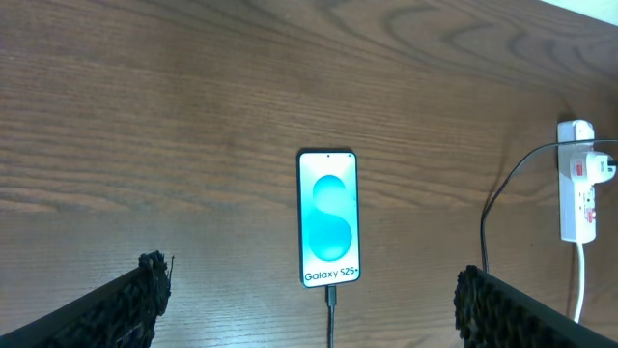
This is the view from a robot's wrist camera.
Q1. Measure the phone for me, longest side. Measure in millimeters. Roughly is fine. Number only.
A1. 159

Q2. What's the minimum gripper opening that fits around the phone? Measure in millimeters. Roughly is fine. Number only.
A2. 75

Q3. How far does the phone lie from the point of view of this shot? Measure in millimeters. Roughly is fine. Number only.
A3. 372

